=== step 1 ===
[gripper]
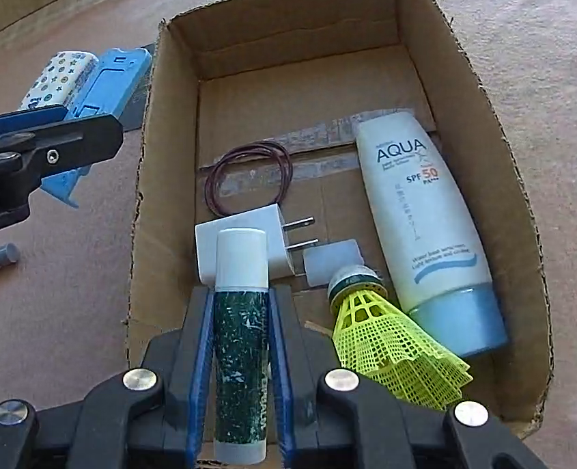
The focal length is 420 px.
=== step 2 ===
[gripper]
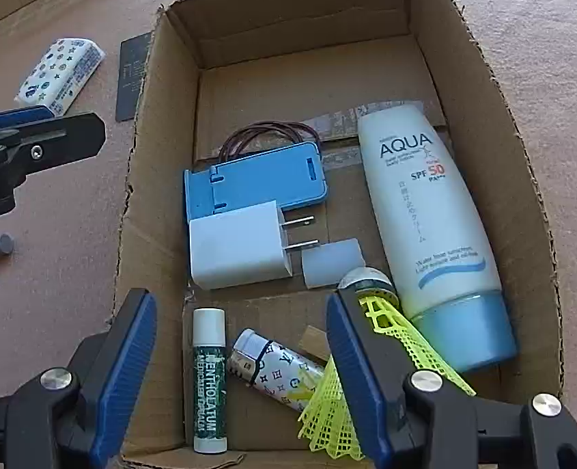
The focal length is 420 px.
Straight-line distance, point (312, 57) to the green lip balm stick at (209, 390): 21.4 cm.
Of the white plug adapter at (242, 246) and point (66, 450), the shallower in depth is point (66, 450).
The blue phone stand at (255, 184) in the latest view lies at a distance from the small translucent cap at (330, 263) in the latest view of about 6.2 cm.
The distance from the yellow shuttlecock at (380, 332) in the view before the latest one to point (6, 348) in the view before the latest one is 25.7 cm.
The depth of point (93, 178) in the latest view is 27.6 cm.
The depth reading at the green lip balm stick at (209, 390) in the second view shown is 18.6 cm.
